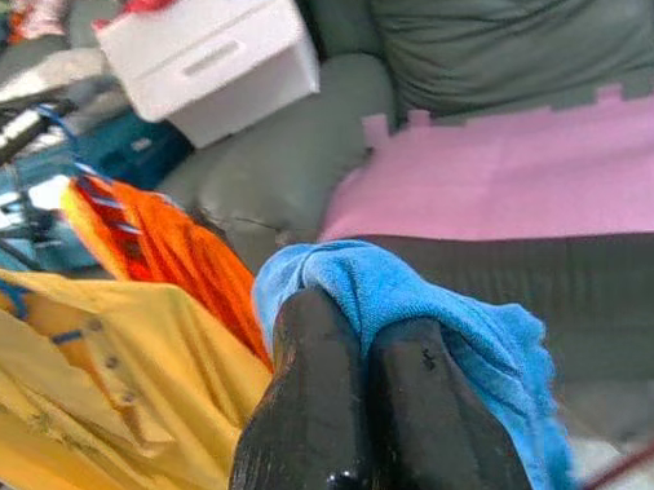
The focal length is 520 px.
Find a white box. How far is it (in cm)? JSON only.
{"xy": [215, 47], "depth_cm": 93.9}
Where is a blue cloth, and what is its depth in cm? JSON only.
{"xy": [420, 305], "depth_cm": 8.7}
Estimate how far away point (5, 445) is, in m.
0.55
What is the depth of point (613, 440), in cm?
85.9
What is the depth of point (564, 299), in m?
0.71
